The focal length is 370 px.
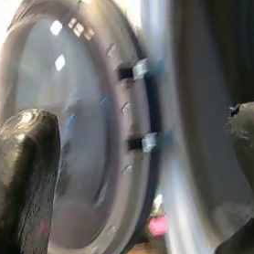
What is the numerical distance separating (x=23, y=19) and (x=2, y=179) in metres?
0.540

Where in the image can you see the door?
(75, 162)

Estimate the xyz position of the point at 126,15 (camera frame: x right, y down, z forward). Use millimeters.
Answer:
(-1, -125, 405)

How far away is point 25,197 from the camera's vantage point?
0.062 meters

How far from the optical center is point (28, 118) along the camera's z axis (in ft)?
0.273

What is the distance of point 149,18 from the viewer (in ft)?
1.254

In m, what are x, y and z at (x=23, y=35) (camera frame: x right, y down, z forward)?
(-0.160, -0.140, 0.558)

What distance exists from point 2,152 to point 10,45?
0.565 m

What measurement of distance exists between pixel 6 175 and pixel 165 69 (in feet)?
1.090

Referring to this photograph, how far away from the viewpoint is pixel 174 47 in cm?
37.0

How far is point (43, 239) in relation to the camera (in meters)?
0.072

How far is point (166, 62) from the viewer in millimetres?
379

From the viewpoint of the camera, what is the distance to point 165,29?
0.369m

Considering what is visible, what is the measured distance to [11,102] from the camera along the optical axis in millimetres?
605

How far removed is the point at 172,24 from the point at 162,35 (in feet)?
0.054
